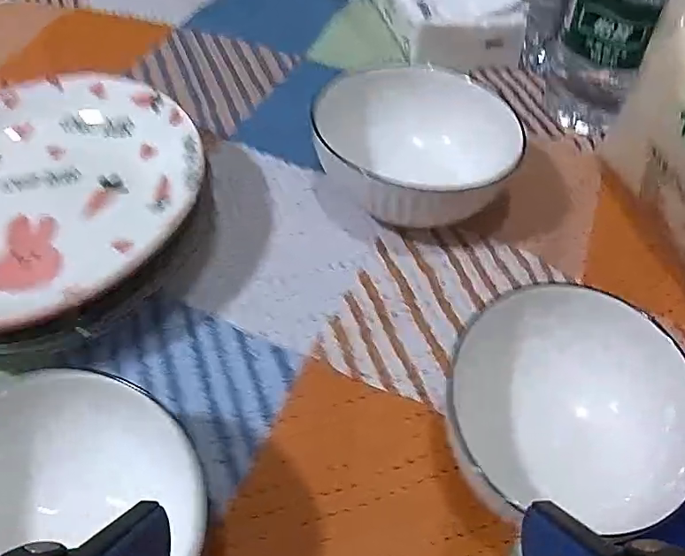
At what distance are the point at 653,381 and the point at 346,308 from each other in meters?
0.16

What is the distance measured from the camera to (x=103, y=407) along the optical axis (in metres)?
0.25

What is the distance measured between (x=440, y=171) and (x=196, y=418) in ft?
0.69

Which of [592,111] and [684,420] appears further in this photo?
[592,111]

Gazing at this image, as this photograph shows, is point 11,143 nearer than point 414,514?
No

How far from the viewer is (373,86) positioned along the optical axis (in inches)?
15.51

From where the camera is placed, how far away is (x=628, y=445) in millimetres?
281

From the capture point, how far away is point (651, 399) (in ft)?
0.91

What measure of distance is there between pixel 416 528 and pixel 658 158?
24.8 centimetres

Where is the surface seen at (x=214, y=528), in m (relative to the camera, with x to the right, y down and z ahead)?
(-0.055, 0.106, 0.265)

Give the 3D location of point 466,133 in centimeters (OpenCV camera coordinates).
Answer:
(7.5, -9.0, 39.5)

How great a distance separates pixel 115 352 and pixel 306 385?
0.324 ft

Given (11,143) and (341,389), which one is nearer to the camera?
(341,389)

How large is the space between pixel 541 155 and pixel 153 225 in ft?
0.86

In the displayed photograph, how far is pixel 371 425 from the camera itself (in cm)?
30.2

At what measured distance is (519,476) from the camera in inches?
11.02

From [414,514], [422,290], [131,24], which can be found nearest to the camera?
[414,514]

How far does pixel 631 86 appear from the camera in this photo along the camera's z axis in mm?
422

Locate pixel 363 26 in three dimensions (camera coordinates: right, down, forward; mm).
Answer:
(17, -216, 538)

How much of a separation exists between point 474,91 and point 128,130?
0.21 m

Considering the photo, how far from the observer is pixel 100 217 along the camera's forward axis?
346 mm

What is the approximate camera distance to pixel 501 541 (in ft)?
0.88

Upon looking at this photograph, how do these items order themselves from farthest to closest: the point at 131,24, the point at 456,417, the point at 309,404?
the point at 131,24, the point at 309,404, the point at 456,417
